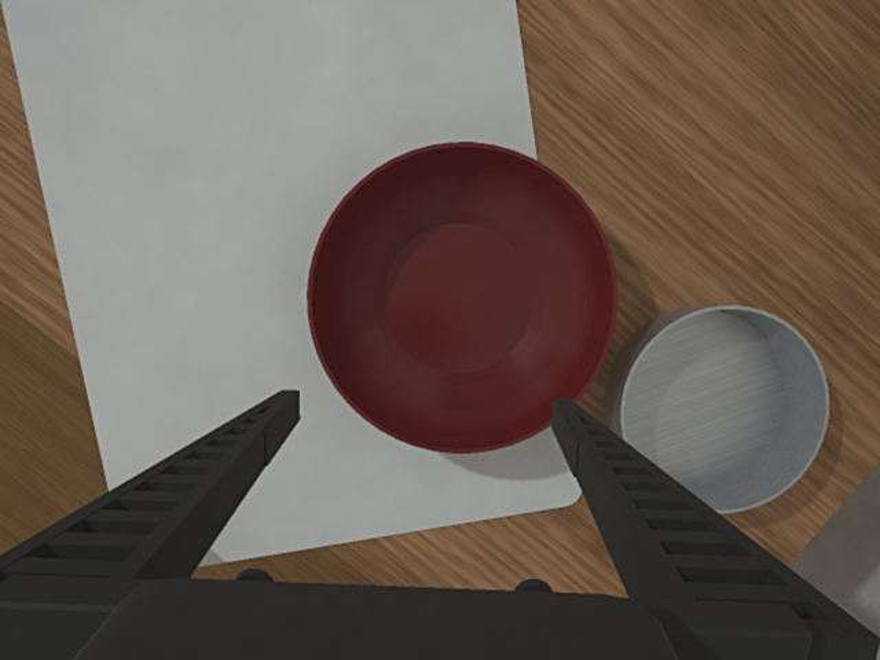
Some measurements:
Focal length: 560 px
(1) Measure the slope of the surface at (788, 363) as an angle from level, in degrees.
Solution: 86 degrees
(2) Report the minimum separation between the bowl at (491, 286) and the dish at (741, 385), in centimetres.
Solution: 2.1 centimetres
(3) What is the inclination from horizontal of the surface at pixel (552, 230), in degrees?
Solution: 45 degrees
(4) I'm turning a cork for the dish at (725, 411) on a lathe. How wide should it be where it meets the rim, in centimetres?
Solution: 11.3 centimetres
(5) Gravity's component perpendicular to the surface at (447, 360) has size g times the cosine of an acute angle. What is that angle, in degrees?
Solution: 0 degrees
